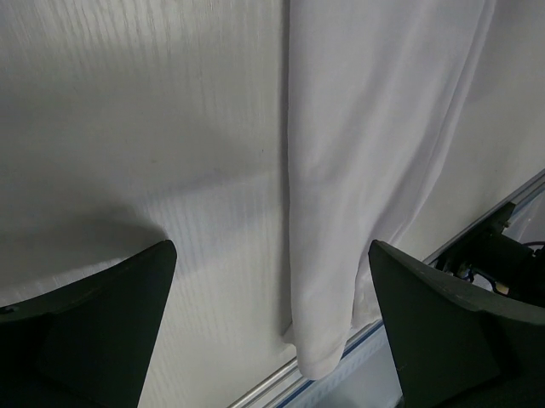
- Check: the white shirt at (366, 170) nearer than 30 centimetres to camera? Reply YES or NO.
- YES
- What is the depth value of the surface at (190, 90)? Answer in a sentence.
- Its depth is about 11.8 centimetres.
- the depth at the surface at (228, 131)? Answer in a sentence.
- It's roughly 13.7 centimetres from the lens.
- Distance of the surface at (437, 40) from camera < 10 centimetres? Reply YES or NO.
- NO
